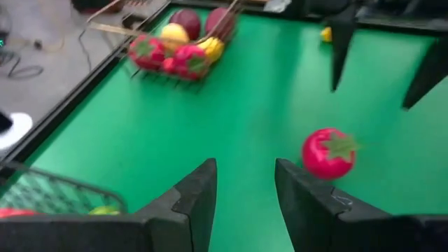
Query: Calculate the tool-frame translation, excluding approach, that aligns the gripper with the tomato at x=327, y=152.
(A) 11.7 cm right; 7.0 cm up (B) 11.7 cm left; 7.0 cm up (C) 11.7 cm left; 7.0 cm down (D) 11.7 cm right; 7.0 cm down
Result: D
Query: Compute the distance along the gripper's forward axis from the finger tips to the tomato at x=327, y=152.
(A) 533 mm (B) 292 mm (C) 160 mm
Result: C
